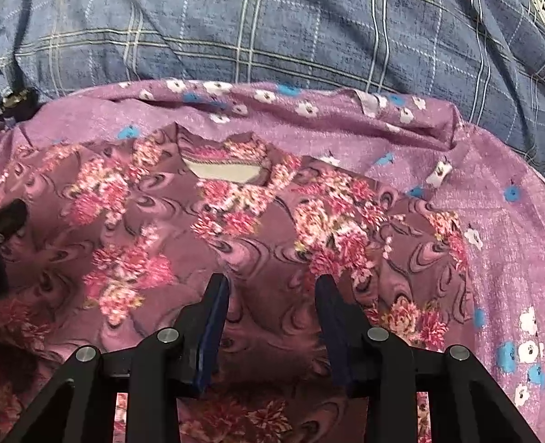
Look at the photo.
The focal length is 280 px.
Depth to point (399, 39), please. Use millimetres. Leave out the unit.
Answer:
264
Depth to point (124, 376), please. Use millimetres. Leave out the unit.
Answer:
64
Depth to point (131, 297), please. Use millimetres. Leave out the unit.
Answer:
132
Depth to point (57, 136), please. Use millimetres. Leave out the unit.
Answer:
245
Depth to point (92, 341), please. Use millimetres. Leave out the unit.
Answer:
113
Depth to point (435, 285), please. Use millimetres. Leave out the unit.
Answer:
146
